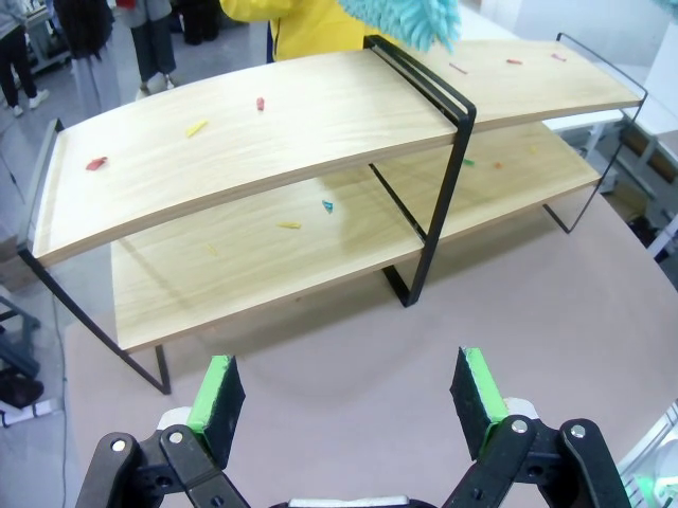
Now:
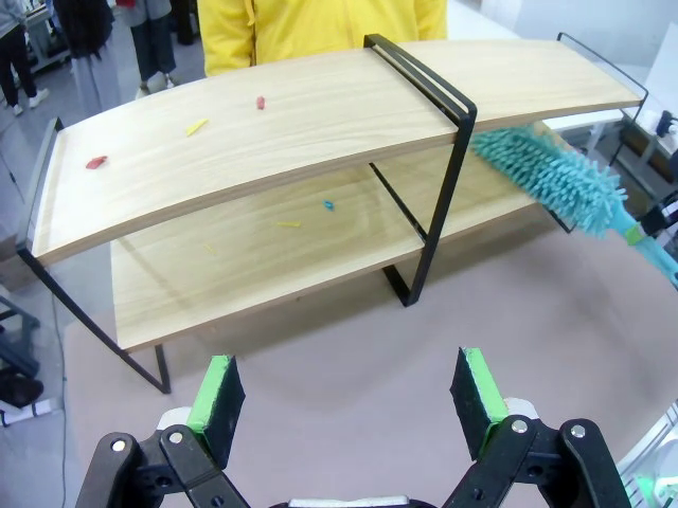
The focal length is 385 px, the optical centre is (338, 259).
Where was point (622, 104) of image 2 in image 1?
[621, 104]
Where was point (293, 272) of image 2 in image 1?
[294, 273]
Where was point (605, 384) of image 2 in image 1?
[605, 384]
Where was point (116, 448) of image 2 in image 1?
on the gripper
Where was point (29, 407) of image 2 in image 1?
[29, 408]
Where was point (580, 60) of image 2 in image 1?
[579, 61]
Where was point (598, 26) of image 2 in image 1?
[597, 27]
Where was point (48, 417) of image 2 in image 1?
[48, 418]
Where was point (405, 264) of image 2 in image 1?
[404, 264]
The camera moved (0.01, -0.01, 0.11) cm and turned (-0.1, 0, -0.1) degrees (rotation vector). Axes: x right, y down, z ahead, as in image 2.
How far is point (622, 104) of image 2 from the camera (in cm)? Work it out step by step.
Same point in image 1: (621, 104)
Lens distortion: too large to triangulate
Depth by eye ≈ 42.3 cm
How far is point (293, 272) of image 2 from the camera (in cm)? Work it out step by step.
Same point in image 1: (294, 273)
Lens distortion: small
Corrected for the turn = (294, 273) rotated by (0.1, 0, 0.1) degrees = (294, 272)
Shift in x = 294 - 293 = 1 px, too small to triangulate
Depth by eye ≈ 46.0 cm
